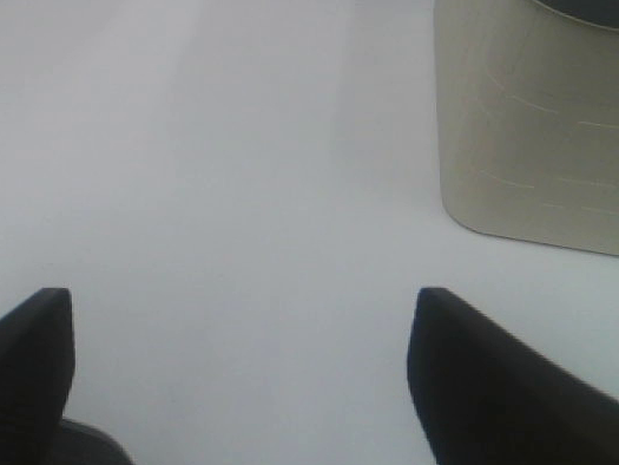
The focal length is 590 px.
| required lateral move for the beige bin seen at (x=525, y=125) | right |
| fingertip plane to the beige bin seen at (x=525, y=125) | 23.0 cm |
